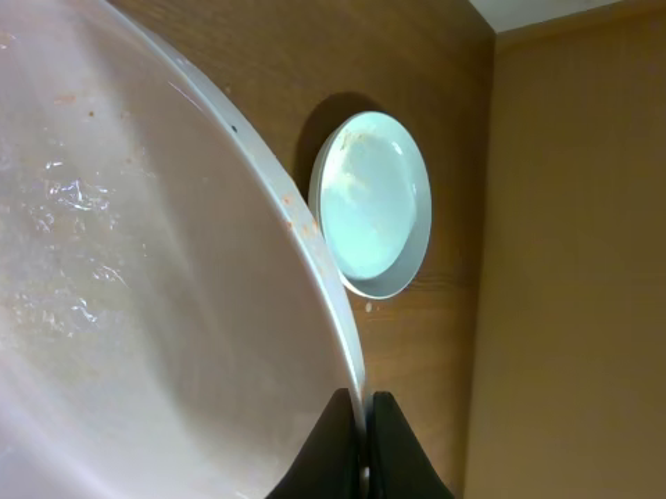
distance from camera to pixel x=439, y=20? 580 mm.
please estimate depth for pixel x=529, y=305 656 mm.
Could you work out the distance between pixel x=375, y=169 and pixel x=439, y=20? 257 mm.
